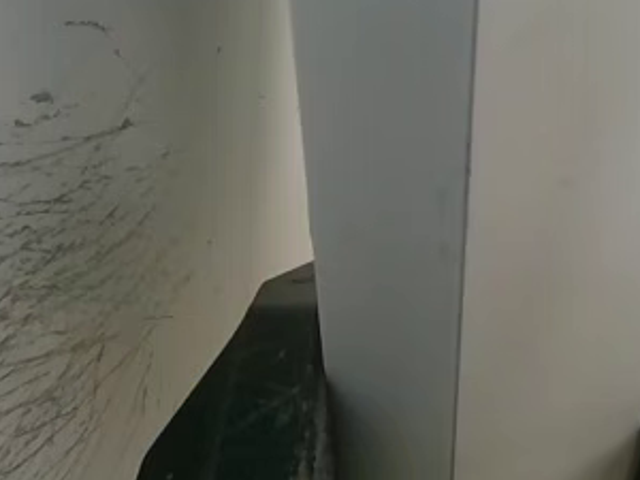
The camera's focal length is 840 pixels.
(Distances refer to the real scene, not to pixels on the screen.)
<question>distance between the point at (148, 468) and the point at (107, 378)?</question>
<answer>Roughly 45 mm.</answer>
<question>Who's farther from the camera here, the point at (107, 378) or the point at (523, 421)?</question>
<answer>The point at (107, 378).</answer>
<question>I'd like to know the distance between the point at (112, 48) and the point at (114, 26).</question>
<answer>Roughly 2 mm.</answer>
